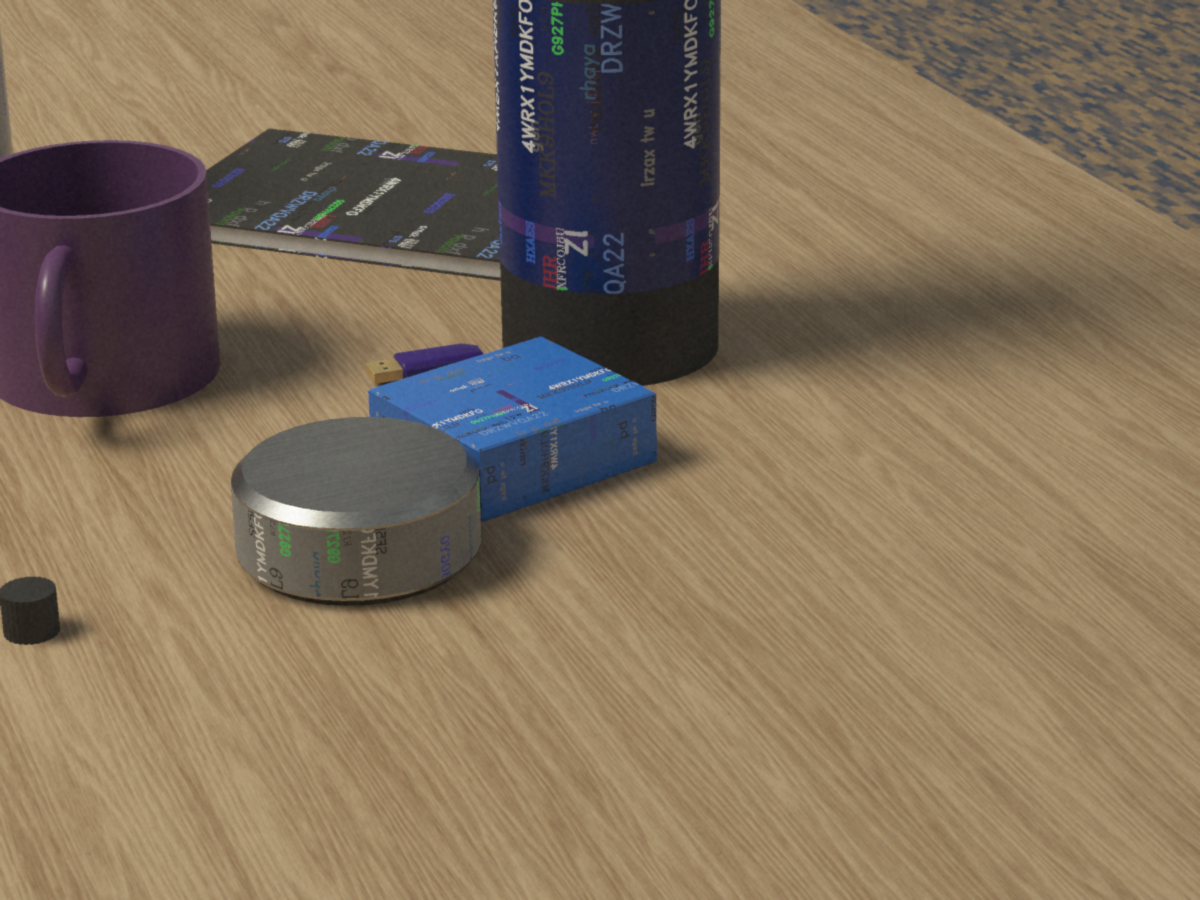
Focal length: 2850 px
How far from the camera would you say the spot at pixel [45, 336] is, in mm? 1047mm.
Tell me how far into the scene the book located at [359, 202] sits, measured from the camera. (in mm) 1290mm or so.
depth from camera for the box located at [531, 420]
(in mm) Roughly 1023mm.
Find the real distance, not the image one, between the book located at [359, 202] and the cap located at [29, 610]. (in mm) Best guess: 404mm.
